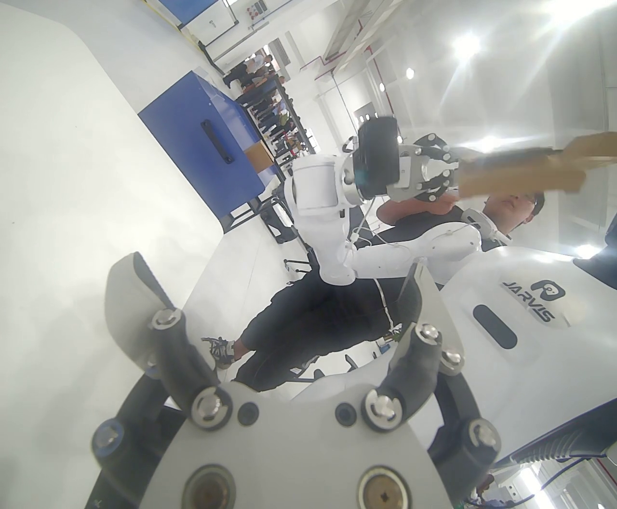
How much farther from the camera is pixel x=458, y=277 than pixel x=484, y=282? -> 2.2 inches.
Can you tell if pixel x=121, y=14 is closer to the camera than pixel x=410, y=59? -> Yes.
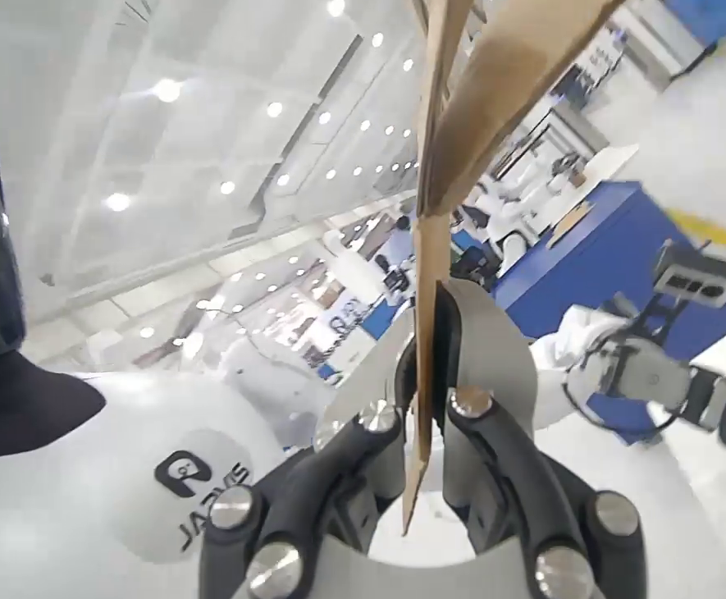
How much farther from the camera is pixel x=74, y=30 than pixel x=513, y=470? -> 112.8 inches.
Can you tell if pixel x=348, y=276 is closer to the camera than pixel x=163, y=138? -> No.
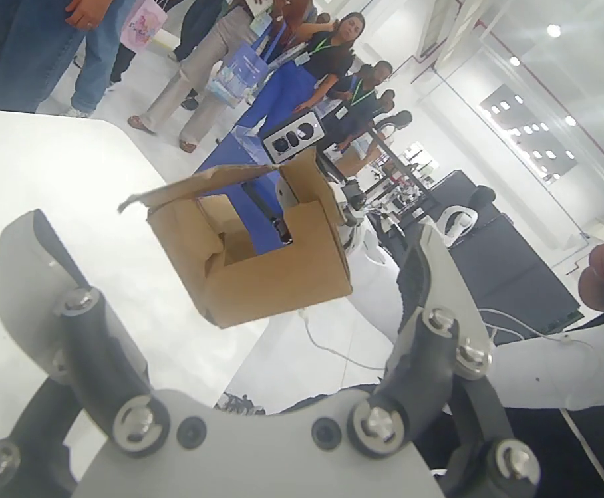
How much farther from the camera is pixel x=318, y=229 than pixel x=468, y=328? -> 2.5 inches.
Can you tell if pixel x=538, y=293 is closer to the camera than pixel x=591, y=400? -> No.
